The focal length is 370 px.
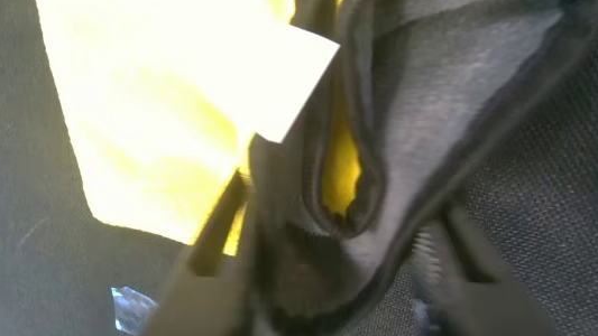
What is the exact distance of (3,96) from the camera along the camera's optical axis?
21.0 cm

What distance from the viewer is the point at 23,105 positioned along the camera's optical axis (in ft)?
0.677

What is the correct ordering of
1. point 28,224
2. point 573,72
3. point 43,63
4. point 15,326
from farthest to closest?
point 15,326
point 28,224
point 43,63
point 573,72

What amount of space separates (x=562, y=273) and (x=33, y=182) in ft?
0.892

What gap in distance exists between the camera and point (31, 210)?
0.746 feet

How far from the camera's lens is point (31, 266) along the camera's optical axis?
0.245m

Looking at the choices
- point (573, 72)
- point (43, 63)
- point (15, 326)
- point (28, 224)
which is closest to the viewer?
point (573, 72)

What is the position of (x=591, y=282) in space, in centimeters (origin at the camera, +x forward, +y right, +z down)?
(11.9, 9.8, 3.9)

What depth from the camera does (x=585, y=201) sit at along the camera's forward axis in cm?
11.4

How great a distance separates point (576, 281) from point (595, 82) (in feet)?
0.215

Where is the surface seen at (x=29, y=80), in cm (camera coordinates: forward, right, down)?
(19.9, -14.6, -4.8)

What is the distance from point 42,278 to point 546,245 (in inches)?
11.44

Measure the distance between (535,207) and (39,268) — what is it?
0.286 m

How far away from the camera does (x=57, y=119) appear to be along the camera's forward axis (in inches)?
7.79

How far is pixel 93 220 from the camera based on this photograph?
20.8 centimetres

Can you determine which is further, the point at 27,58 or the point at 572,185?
the point at 27,58

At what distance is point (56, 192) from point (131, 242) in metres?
0.059

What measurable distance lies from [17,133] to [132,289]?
114 mm

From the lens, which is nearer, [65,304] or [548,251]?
[548,251]

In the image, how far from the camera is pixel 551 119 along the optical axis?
113mm

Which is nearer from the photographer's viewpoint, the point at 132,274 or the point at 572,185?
the point at 572,185

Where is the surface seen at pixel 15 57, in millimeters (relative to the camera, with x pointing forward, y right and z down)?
(199, -154, -60)

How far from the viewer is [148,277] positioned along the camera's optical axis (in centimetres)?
20.2
